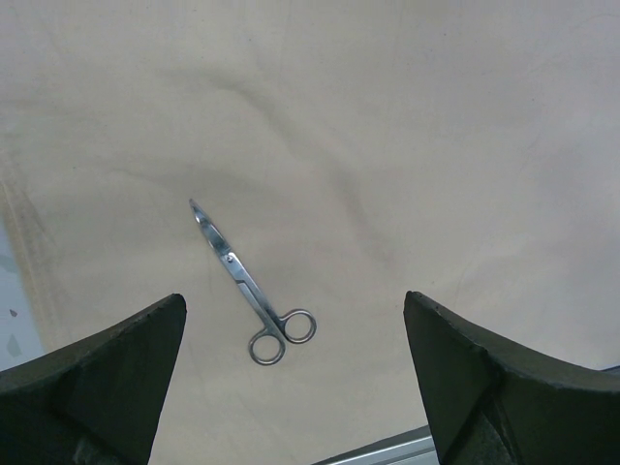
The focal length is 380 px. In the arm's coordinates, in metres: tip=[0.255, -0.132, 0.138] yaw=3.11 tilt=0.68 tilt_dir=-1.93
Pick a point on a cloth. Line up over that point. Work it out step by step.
Cloth: pixel (378, 150)
Spot straight below the gripper: (258, 236)
Gap right in the image ≈ 0.088 m
Gap up in the image ≈ 0.060 m
Image right, in the arm's axes = (cos(yaw), sin(yaw)) = (cos(3.11), sin(3.11)) = (-1.000, 0.032)
Image up, in the arm's axes = (-sin(yaw), cos(yaw)) = (-0.032, -1.000)
Move = gap right · image right + gap up · image up = 0.088 · (-1.000, 0.032) + 0.060 · (-0.032, -1.000) = (-0.090, -0.057) m
Goal = tip + move = (0.255, -0.132) + (-0.090, -0.057) = (0.165, -0.189) m
Distance to move = √((-0.090)² + (-0.057)²) = 0.107 m
Already lined up (within 0.02 m)? 0.107 ≥ 0.02, so no
